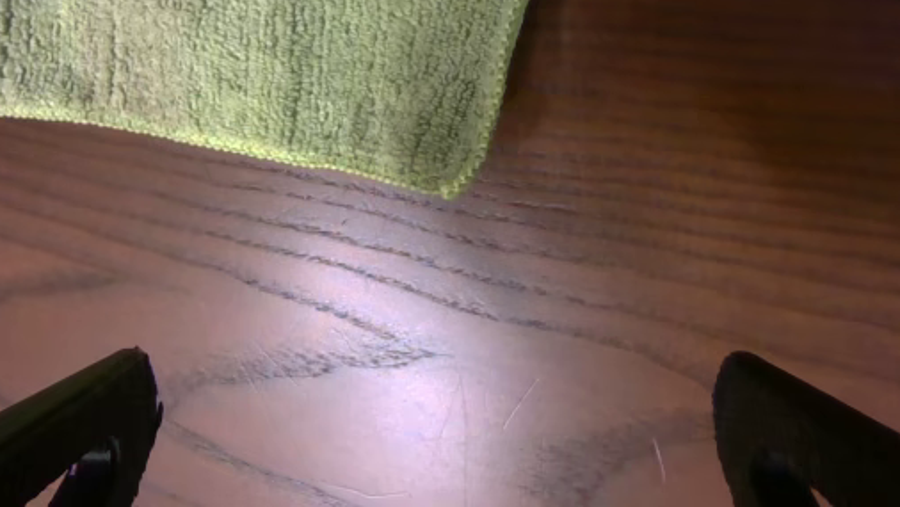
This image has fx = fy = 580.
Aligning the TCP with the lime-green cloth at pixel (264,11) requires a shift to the left.
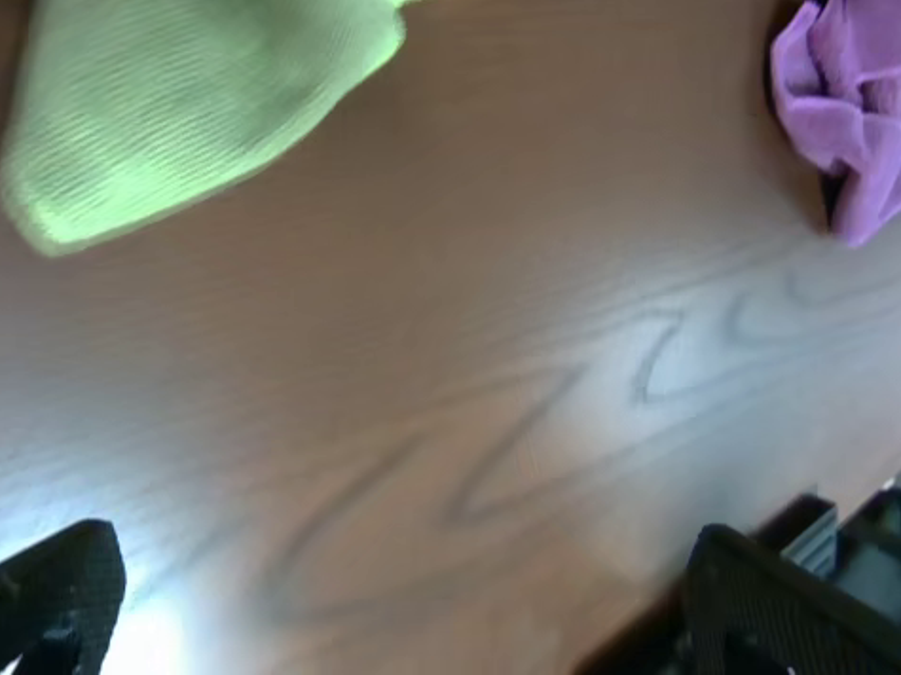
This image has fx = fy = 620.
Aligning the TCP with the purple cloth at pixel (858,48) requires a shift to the right.
